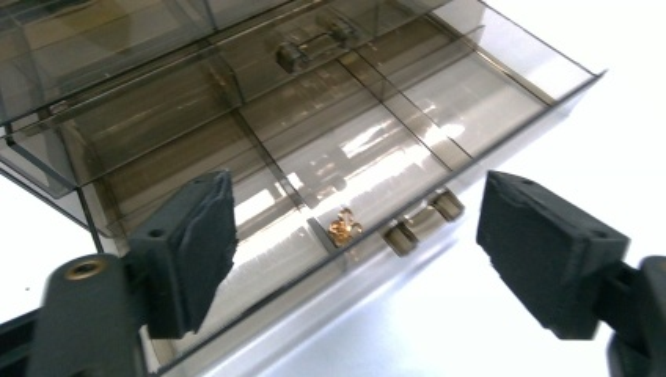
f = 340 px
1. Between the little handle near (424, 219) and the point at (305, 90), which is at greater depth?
The point at (305, 90).
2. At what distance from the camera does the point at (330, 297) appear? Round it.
Roughly 14 cm.
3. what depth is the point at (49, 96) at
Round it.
Roughly 10 cm.
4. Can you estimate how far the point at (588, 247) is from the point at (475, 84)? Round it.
Roughly 16 cm.
